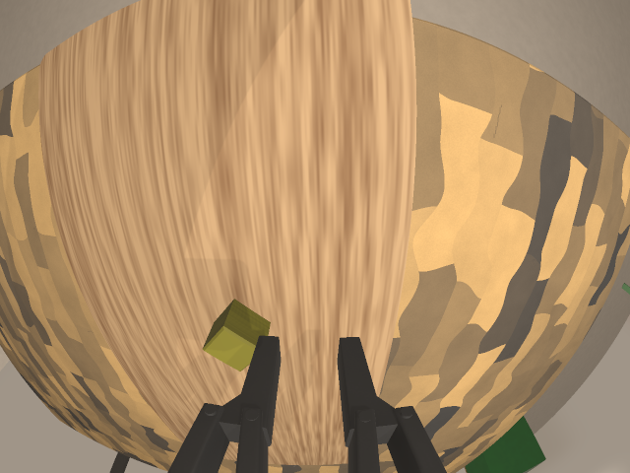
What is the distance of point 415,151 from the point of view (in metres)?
0.12

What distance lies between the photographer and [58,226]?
0.13 metres

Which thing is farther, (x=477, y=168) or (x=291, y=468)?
(x=291, y=468)

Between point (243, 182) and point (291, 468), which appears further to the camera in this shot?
point (291, 468)

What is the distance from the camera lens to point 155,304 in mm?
152

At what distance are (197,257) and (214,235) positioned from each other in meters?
0.02

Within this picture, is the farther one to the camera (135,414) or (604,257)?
(135,414)

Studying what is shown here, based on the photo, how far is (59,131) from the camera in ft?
0.34

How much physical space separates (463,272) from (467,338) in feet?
0.22

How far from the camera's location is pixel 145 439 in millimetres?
265

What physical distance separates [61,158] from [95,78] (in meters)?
0.06

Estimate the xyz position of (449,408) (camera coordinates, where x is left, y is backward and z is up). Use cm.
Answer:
(-14.5, -21.5, -18.5)

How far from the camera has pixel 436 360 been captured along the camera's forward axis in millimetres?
178

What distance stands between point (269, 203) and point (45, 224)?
0.617ft

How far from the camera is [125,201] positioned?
125 millimetres

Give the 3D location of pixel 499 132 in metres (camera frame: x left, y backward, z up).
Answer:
(-0.102, -0.113, 0.058)

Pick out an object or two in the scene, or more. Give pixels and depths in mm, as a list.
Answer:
- block (235, 335): 127 mm

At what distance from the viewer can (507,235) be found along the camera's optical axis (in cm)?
13.7
